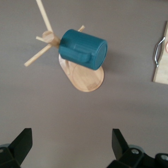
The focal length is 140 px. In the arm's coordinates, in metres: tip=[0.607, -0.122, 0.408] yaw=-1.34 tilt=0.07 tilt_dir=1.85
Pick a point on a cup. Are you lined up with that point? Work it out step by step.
Cup: pixel (83, 49)
Going straight down, the gripper lands at: (85, 91)
Gap right in the image ≈ 0.008 m
Gap up in the image ≈ 0.129 m
Image right, in the arm's axes = (cos(yaw), sin(yaw)) = (cos(-1.34), sin(-1.34)) = (0.229, -0.973)
Image up, in the arm's axes = (-sin(yaw), cos(yaw)) = (0.973, 0.229)
Move = gap right × image right + gap up × image up = 0.008 × (0.229, -0.973) + 0.129 × (0.973, 0.229) = (0.127, 0.022) m
Goal = tip + move = (0.607, -0.122) + (0.127, 0.022) = (0.734, -0.100) m
Length of the move = √(0.127² + 0.022²) = 0.129 m
Lined up (within 0.02 m)? 0.129 ≥ 0.02, so no
